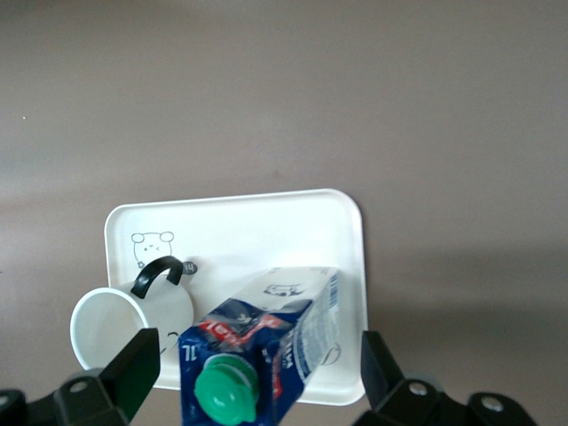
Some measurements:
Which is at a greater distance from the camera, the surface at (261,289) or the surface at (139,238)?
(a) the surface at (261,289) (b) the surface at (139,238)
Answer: b
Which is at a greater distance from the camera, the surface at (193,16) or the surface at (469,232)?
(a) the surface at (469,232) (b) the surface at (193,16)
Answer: b
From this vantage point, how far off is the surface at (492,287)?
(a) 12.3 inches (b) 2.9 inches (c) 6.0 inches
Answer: a
